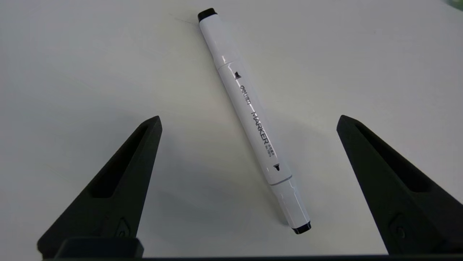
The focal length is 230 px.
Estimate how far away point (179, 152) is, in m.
0.156
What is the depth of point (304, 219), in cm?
14.8
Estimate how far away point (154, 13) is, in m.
0.155
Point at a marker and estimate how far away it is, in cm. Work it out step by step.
Position in the image: (224, 52)
Edges: (243, 126), (264, 116)
Size in the image = √((264 − 243)² + (126 − 116)²) = 23 px
True size ≈ 1.5 cm
Depth = focal length × true size / size in the image = 230 × 1.5 / 23 = 15.0 cm
